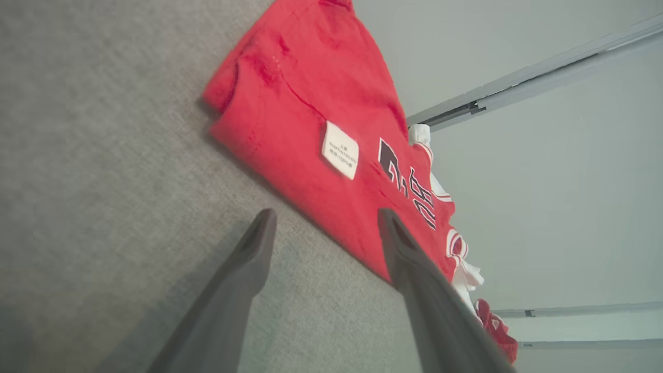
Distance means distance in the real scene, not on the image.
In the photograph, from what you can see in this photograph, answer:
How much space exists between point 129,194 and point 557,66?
0.770 metres

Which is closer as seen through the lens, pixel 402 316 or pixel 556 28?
pixel 402 316

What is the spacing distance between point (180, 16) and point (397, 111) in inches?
8.99

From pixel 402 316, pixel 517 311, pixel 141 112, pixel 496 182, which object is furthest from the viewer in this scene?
pixel 517 311

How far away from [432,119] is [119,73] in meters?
0.701

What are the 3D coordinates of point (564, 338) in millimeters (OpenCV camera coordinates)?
(919, 548, 954)

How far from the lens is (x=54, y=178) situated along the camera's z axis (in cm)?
6.6

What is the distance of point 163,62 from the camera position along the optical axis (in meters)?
0.093

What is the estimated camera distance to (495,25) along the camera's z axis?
50.3 centimetres

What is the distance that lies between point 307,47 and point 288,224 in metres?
0.123

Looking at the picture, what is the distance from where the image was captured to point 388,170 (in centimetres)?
23.2

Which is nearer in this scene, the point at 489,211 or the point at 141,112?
the point at 141,112

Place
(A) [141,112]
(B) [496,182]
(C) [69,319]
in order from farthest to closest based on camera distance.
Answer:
(B) [496,182] → (A) [141,112] → (C) [69,319]

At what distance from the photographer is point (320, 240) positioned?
0.479ft

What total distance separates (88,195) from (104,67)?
0.137 ft

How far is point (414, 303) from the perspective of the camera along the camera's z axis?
7.3cm

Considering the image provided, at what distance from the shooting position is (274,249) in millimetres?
120

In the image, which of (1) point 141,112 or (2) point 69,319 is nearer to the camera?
(2) point 69,319

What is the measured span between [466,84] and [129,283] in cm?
70.7

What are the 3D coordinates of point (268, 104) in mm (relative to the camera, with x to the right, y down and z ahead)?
(-30, -44, 118)

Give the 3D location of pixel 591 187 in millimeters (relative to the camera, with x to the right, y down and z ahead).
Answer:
(721, -35, 674)

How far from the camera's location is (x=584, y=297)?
95.6 cm

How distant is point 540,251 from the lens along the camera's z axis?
867mm
